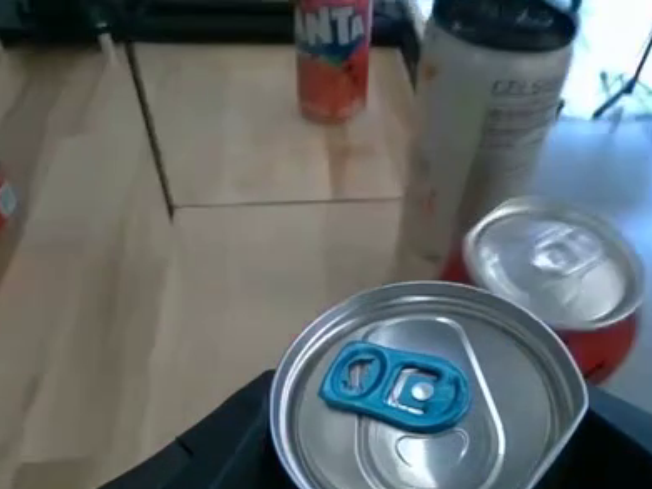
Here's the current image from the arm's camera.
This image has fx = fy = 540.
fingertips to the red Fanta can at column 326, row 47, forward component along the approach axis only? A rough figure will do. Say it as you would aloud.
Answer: Thirty-nine centimetres
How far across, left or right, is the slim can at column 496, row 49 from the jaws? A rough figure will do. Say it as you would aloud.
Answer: Three centimetres to the right
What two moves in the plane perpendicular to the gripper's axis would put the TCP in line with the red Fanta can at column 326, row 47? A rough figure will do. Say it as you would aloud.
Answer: Five centimetres to the left, ten centimetres up
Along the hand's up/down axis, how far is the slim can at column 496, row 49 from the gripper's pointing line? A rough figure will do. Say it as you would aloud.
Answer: Seven centimetres up
